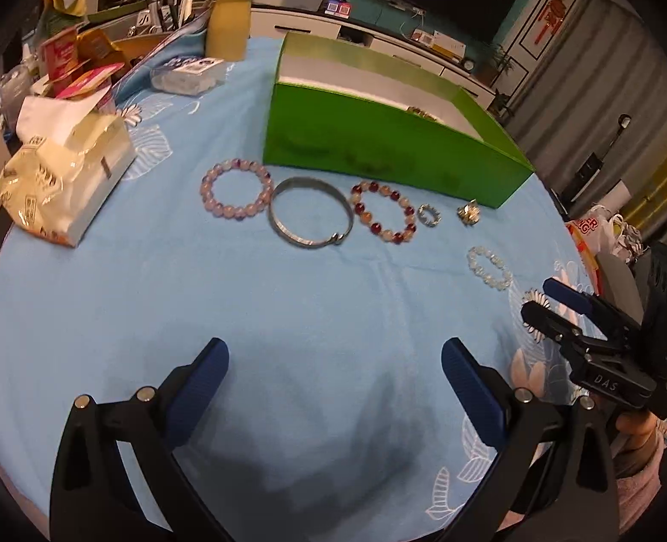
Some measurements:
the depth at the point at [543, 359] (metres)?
0.186 metres, roughly.

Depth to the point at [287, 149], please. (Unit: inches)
Maybe 7.1 inches.

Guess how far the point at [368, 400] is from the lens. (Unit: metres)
Close to 0.132 metres.

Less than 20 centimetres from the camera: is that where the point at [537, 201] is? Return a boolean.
false

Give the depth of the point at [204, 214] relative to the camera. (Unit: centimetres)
15.6 centimetres.

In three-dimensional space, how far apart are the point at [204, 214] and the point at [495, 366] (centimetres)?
Close to 23.9 centimetres.

